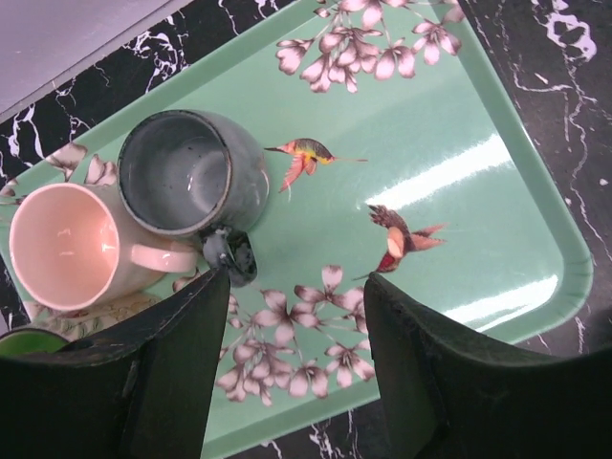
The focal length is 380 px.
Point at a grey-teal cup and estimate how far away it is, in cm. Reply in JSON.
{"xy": [194, 177], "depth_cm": 31.8}
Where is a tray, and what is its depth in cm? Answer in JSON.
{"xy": [453, 169], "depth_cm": 28.8}
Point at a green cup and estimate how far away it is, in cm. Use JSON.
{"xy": [17, 341], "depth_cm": 23.8}
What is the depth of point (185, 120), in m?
0.242
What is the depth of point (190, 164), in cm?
31.4
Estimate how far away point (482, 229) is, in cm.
28.6
